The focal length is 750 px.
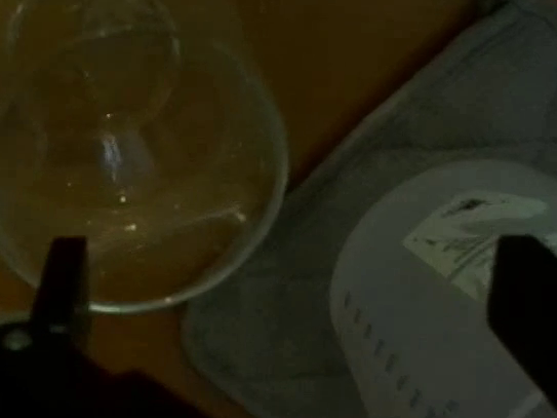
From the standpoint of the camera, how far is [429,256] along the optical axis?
26.0 centimetres

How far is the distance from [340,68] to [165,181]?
7.8cm

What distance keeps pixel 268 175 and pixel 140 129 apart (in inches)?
1.97

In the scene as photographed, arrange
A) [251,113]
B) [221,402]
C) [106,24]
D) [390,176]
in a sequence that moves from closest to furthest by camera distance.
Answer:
[106,24], [251,113], [390,176], [221,402]

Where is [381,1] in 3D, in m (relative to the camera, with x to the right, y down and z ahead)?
(0.037, -0.076, 0.281)

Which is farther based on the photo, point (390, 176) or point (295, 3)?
point (390, 176)

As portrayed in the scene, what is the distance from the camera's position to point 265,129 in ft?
0.904

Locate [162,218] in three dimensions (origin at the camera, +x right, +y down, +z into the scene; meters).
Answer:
(-0.043, 0.004, 0.276)

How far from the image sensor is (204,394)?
0.345 m

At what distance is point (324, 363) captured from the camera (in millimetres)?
346

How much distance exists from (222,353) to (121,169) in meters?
0.104

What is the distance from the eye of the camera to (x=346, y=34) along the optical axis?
0.926ft

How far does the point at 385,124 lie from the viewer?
298mm

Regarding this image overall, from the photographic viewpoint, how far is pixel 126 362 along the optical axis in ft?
1.059

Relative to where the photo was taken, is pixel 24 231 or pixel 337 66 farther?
pixel 337 66

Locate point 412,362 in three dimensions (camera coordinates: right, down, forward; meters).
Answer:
(0.040, 0.047, 0.244)

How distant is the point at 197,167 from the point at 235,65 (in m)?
0.040

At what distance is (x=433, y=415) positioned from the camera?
0.754ft

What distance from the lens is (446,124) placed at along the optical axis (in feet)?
1.008

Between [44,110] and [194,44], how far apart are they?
5.7 centimetres

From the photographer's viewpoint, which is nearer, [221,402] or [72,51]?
[72,51]

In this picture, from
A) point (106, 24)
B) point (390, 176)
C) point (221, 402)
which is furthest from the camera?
point (221, 402)
